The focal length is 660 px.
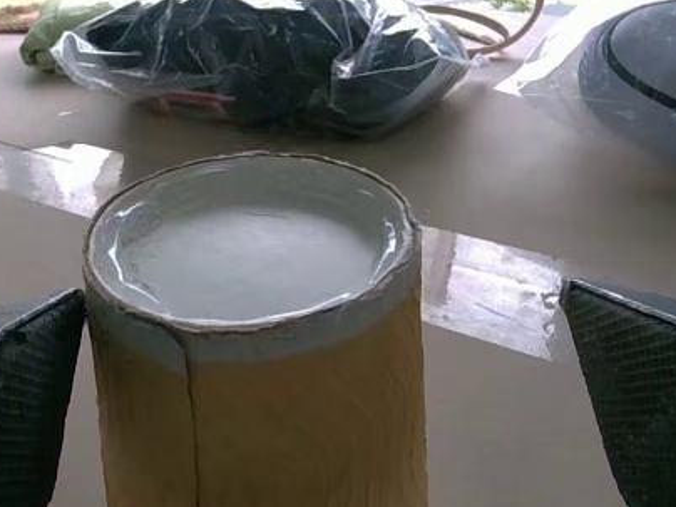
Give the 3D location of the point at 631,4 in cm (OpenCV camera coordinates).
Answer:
(12.9, -11.1, 30.7)

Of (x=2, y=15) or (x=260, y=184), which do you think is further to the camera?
(x=2, y=15)

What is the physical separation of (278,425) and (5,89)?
442 millimetres

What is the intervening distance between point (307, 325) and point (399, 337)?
17 millimetres

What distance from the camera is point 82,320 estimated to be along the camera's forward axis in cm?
8.9

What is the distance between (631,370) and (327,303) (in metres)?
0.038

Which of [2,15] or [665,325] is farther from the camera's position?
[2,15]

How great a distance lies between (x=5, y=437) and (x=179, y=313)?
0.97 inches

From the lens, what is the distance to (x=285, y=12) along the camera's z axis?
321mm

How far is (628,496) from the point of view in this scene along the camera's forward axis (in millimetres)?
89

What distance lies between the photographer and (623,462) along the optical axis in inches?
3.53

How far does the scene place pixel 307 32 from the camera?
0.323 metres

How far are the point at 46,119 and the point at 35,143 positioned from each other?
0.040m

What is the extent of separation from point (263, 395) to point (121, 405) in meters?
0.021

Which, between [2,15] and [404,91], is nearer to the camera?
[404,91]

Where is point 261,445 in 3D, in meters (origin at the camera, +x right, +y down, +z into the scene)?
(-0.010, 0.025, 0.086)

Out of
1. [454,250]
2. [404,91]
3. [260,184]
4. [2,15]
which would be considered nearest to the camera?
[260,184]

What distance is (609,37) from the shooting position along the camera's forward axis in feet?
0.996

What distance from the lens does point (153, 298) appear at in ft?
0.270

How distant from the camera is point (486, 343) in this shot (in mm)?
200

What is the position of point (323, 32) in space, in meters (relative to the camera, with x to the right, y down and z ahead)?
(-0.007, -0.108, 0.322)

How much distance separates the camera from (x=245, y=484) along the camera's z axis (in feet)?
0.288

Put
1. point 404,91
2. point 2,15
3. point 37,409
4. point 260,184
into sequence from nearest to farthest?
1. point 37,409
2. point 260,184
3. point 404,91
4. point 2,15
